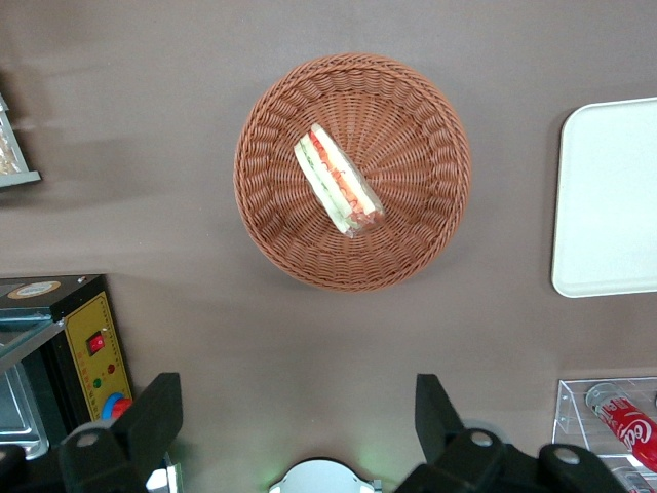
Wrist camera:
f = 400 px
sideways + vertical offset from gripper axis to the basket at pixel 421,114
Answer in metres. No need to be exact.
Right: 0.13 m, up: 0.16 m
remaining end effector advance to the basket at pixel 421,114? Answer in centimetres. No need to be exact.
36 cm
